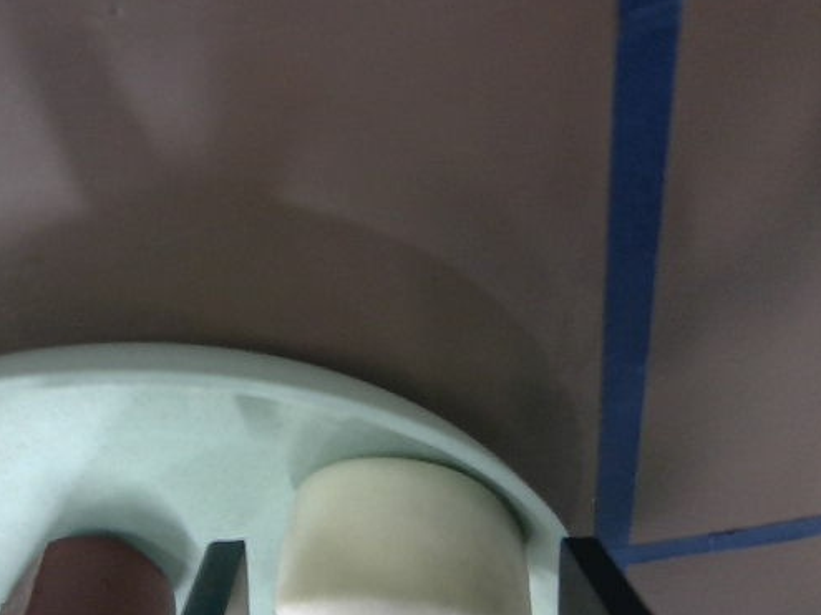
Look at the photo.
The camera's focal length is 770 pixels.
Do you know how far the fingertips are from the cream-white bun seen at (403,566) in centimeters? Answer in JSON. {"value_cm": 1.2}
